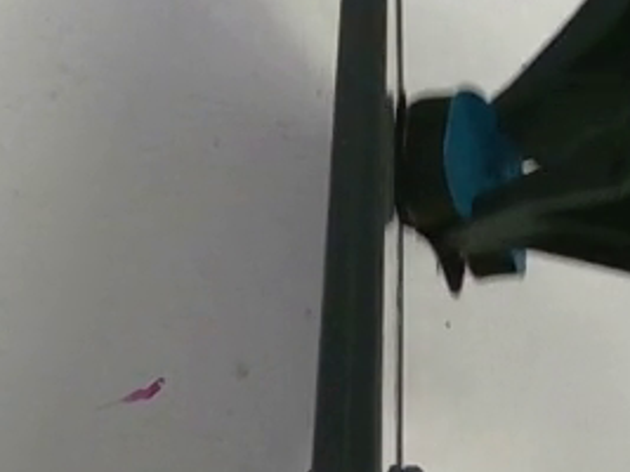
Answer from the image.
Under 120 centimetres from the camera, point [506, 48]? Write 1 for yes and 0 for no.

1

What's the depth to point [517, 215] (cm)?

28.5

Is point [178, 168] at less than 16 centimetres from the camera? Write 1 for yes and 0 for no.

0

